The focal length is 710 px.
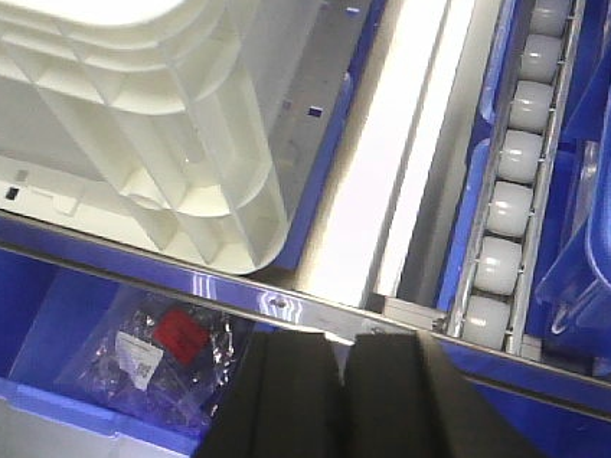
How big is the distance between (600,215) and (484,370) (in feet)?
0.66

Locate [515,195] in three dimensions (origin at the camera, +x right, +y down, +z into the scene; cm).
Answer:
(11.2, -1.8, 37.5)

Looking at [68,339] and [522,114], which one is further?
[68,339]

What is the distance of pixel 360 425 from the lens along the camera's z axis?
0.09 meters

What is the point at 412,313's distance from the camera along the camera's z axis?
1.203ft

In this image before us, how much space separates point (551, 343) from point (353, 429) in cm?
26.6

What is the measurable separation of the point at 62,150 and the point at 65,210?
0.05 metres

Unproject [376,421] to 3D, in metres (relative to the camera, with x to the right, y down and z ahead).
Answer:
(0.009, 0.025, 0.093)

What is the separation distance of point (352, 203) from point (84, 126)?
6.10 inches

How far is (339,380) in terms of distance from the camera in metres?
0.10

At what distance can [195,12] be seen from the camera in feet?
0.61

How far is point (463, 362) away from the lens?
369mm

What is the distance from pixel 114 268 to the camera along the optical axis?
1.328ft

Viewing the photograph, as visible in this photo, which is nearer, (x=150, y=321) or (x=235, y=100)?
(x=235, y=100)

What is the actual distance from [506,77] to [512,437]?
0.36 m

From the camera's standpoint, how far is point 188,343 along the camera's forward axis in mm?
843

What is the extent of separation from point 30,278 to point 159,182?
0.70m

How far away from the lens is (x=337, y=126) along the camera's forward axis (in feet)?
1.33

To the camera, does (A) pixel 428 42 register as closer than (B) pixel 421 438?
No

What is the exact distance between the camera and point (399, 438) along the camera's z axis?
0.09m

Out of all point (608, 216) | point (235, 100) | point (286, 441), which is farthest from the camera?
point (235, 100)

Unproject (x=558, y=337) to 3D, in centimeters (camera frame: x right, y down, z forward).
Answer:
(11.4, 4.9, 32.0)

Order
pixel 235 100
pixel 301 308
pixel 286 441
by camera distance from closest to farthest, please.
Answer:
pixel 286 441 → pixel 235 100 → pixel 301 308
